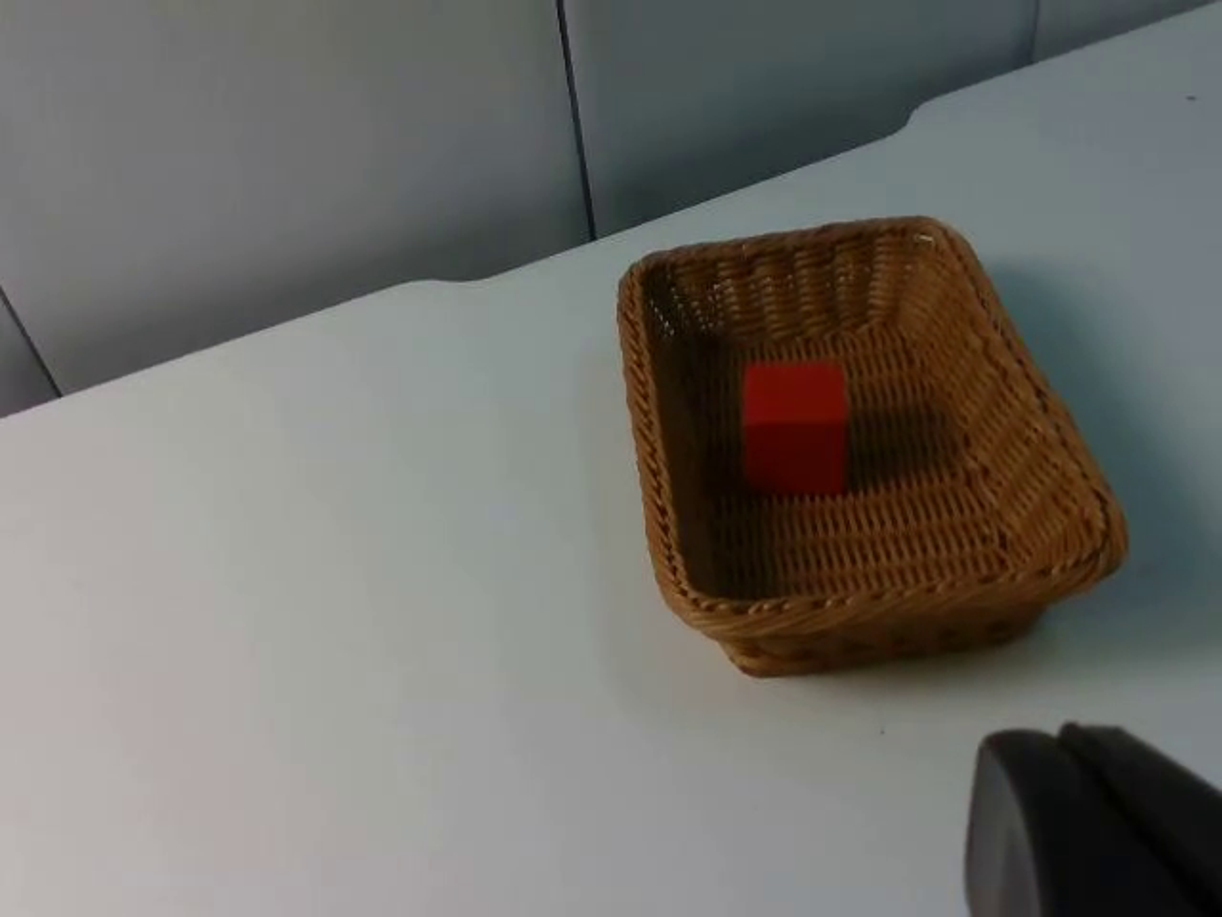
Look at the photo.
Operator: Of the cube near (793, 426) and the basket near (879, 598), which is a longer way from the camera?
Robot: the cube
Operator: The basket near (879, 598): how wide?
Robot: 20.0 cm
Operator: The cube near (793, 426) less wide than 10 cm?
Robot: yep
